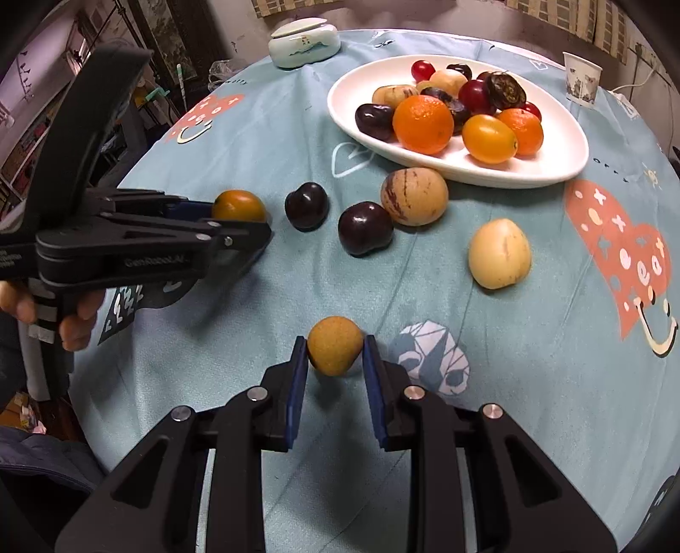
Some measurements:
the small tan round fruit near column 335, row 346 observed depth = 0.108 meters.
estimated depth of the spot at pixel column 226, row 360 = 0.144 meters.
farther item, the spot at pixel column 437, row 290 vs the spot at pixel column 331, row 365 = The spot at pixel column 437, row 290.
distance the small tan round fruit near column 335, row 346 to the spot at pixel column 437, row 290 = 0.068 meters.
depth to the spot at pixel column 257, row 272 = 0.169 meters.
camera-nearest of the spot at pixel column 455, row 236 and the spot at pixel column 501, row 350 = The spot at pixel column 501, row 350.
